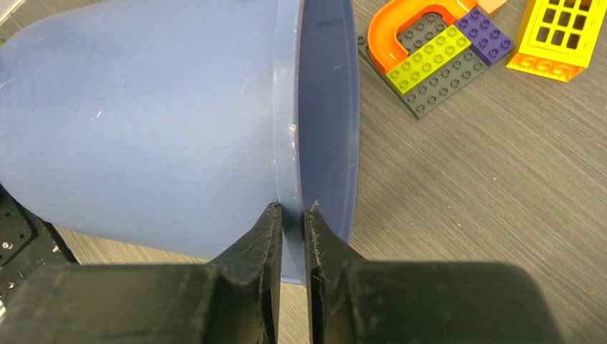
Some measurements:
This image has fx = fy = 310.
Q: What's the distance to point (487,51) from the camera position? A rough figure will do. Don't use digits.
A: Thirty-four centimetres.
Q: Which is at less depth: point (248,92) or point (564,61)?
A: Point (248,92).
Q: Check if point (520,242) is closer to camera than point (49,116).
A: No.
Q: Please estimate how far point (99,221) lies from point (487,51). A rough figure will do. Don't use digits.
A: Forty centimetres.
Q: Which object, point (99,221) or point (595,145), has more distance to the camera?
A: Point (595,145).
